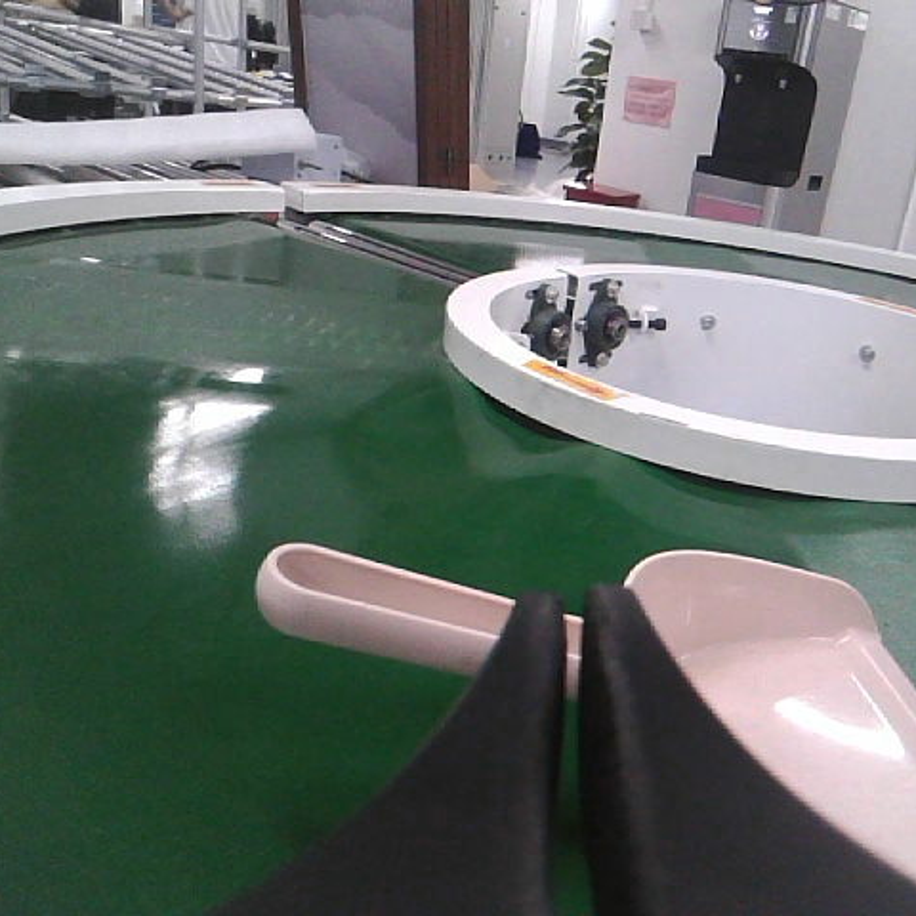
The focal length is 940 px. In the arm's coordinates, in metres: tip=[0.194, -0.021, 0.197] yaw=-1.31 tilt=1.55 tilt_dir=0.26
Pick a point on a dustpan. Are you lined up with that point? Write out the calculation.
Dustpan: at (791, 659)
Going straight down, the gripper lands at: (575, 651)
Gap right in the picture ≈ 0.126 m
Gap up in the picture ≈ 0.263 m
Picture right, in the arm's axes = (cos(yaw), sin(yaw)) = (cos(-1.31), sin(-1.31)) = (0.258, -0.966)
Picture up, in the arm's axes = (-sin(yaw), cos(yaw)) = (0.966, 0.258)
Move = gap right × picture right + gap up × picture up = 0.126 × (0.258, -0.966) + 0.263 × (0.966, 0.258) = (0.287, -0.054) m
New position = tip + move = (0.194, -0.021) + (0.287, -0.054) = (0.481, -0.075) m
Length of the move = √(0.287² + (-0.054)²) = 0.292 m
Lined up (within 0.02 m)? 0.292 ≥ 0.02, so no
